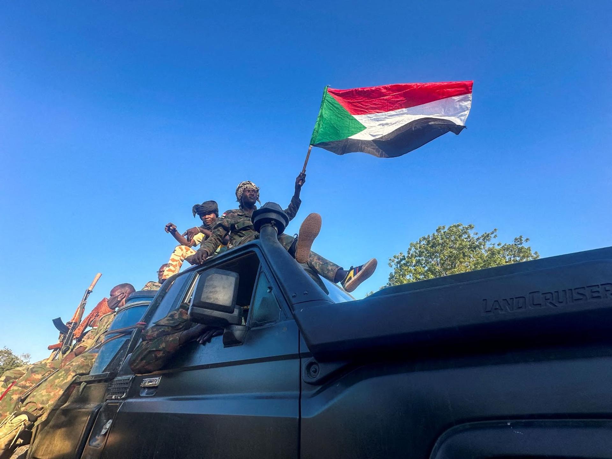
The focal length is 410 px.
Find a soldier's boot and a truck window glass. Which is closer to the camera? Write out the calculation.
Soldier's boot: pixel (307, 237), depth: about 223.5 cm
Truck window glass: pixel (117, 340), depth: about 255.0 cm
Compare the depths: 223.5 < 255.0
Answer: soldier's boot
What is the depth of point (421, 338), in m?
1.074
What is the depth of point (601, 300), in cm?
93.5
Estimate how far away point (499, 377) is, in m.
0.999
